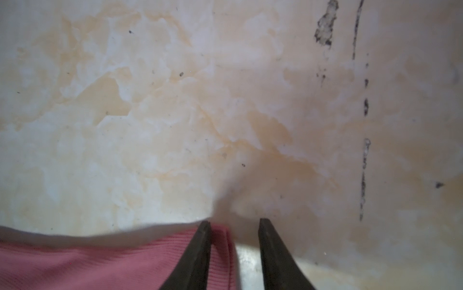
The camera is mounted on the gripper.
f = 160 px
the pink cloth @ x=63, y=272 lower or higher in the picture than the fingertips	Lower
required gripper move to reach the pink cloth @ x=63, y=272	Left: 5in, then down: 2in, then forward: 0in
